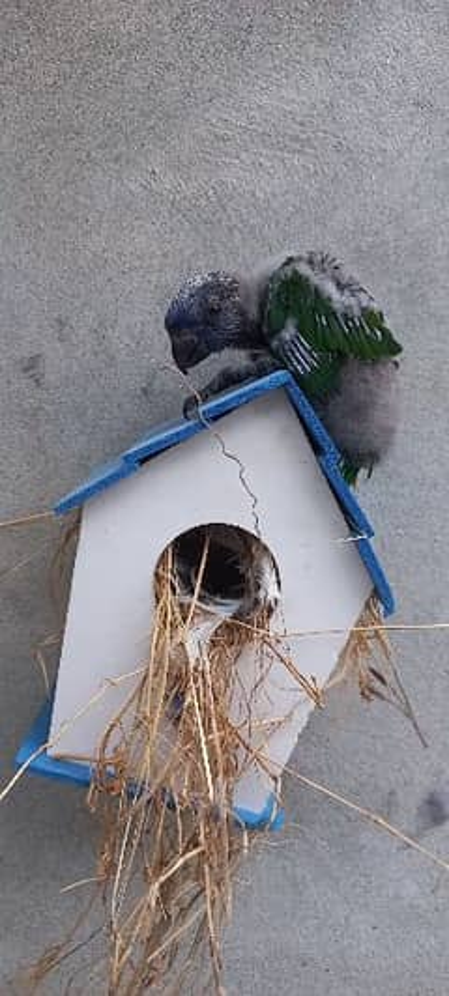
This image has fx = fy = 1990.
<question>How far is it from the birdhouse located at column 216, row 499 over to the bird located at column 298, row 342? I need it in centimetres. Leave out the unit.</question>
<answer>7.4</answer>
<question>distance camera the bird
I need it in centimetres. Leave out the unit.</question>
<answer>83.8</answer>
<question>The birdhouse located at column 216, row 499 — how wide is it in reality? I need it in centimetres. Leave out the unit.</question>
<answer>13.2</answer>
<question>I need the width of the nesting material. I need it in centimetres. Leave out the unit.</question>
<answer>7.8</answer>
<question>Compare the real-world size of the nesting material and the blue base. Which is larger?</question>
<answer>nesting material</answer>
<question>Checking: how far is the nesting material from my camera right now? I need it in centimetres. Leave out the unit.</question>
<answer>84.9</answer>
